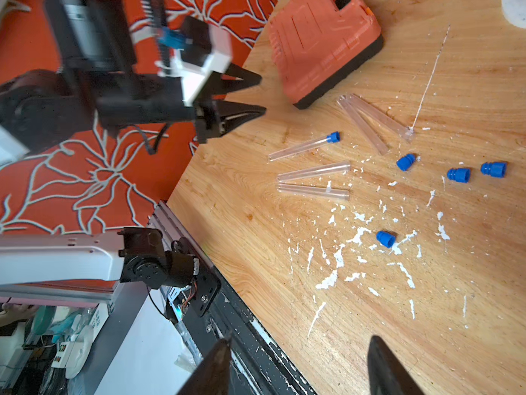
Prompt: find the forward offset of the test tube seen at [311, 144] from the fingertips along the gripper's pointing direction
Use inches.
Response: 15.7 inches

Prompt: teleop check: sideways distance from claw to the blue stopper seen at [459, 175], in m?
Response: 0.183 meters to the right

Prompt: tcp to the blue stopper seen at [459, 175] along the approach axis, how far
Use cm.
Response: 21.7 centimeters

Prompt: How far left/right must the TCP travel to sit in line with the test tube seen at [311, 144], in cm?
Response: 1.7 centimeters to the right

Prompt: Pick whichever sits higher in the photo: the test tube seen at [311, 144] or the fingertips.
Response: the test tube seen at [311, 144]

